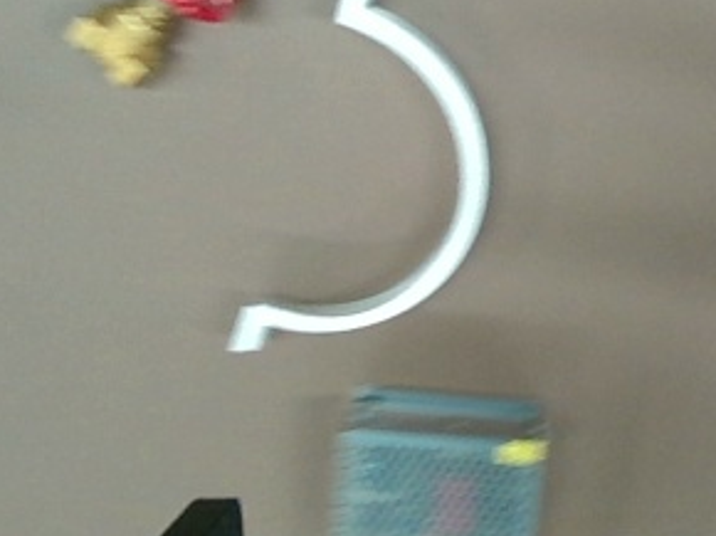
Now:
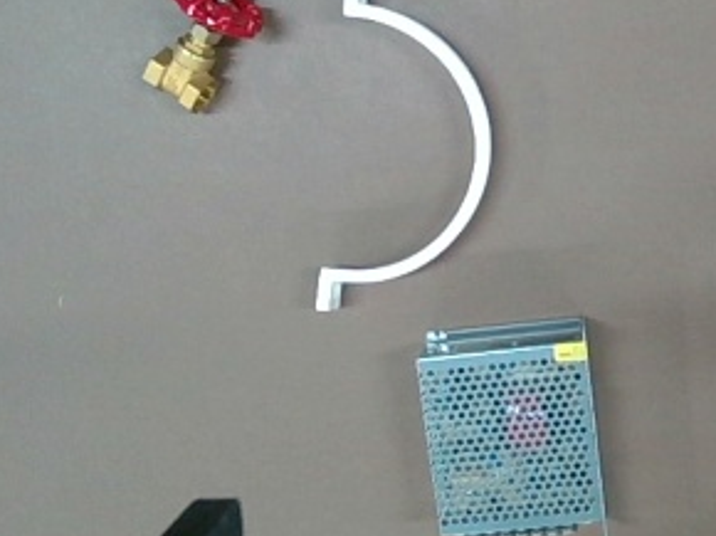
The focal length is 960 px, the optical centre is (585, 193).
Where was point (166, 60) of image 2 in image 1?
[109, 22]
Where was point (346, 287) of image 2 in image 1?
[274, 332]
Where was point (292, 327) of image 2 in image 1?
[198, 354]
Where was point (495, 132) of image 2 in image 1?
[489, 191]
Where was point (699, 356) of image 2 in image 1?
[650, 463]
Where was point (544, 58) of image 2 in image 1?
[561, 114]
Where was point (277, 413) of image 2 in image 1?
[164, 441]
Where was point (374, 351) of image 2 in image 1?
[291, 395]
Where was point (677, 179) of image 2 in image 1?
[675, 277]
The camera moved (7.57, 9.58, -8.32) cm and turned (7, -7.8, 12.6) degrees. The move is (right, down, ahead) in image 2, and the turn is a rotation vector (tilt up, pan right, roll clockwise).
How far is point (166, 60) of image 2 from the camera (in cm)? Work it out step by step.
Same point in image 1: (109, 22)
Lens distortion: small
Without the rotation = (109, 22) rotated by (-7, 7.8, -12.6) degrees = (253, 233)
Shift in y = 233 − 60 = 173 px
Pixels from centre = 233 − 193 = 40 px
Depth = (focal length × move down − pixels from centre × move ahead) ÷ shift = (960 × 9.58 − 40 × (-8.32)) ÷ 173 = (9196.8 − (-332.8)) ÷ 173 = 9529.6 ÷ 173 = 55.1 cm
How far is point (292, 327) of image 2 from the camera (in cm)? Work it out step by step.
Same point in image 1: (198, 354)
Lens distortion: small
Without the rotation = (198, 354) rotated by (-7, 7.8, -12.6) degrees = (388, 534)
Shift in y = 534 − 327 = 207 px
Pixels from centre = 534 − 193 = 341 px
Depth = (focal length × move down − pixels from centre × move ahead) ÷ shift = (960 × 9.58 − 341 × (-8.32)) ÷ 207 = (9196.8 − (-2837.12)) ÷ 207 = 12033.92 ÷ 207 = 58.1 cm
